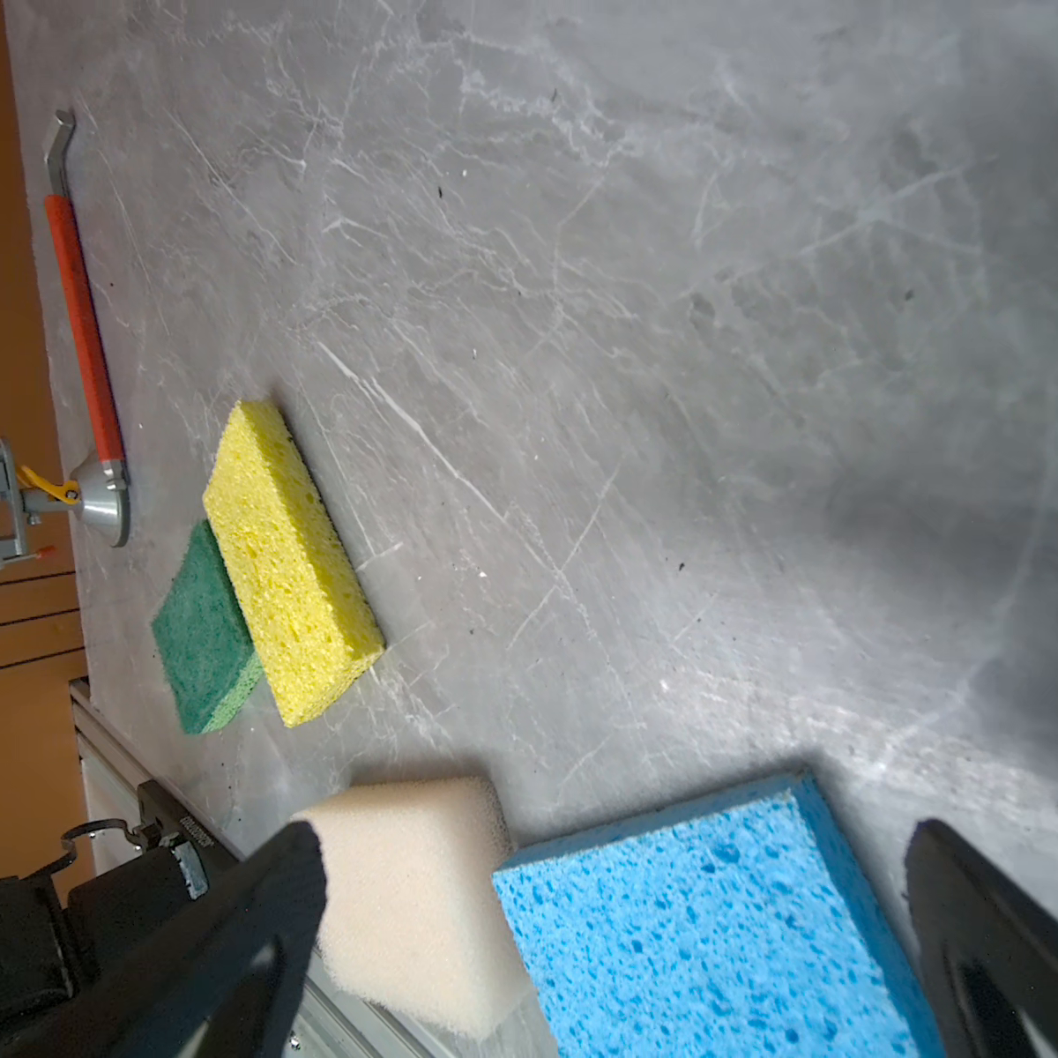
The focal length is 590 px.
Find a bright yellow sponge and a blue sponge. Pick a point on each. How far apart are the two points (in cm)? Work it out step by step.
Bright yellow sponge: at (317, 637), depth: about 25.0 cm
Blue sponge: at (699, 923), depth: about 15.3 cm
Offset across the image: about 15.5 cm
Depth offset = 25.0 - 15.3 = 9.7 cm
Straight-line distance = sqrt(offset across the image^2 + depth offset^2) = sqrt(15.5^2 + 9.7^2) = 18.3 cm
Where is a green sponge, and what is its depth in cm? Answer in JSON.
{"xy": [205, 648], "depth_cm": 31.4}
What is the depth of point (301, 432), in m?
0.27
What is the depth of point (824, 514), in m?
0.14
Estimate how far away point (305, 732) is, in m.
0.30
